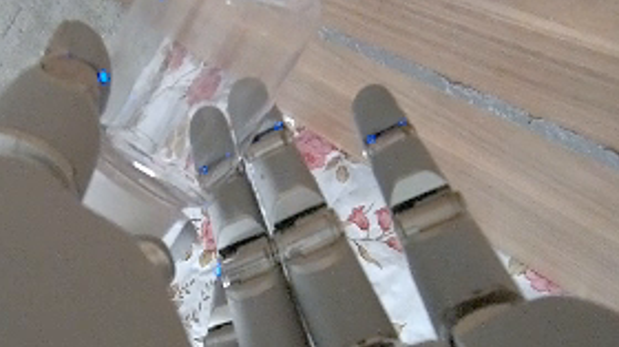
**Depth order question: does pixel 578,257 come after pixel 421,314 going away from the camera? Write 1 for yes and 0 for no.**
0

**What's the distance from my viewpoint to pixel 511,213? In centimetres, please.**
43.3

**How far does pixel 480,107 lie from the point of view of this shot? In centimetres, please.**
32.3

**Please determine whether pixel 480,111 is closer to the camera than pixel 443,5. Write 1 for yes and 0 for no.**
0

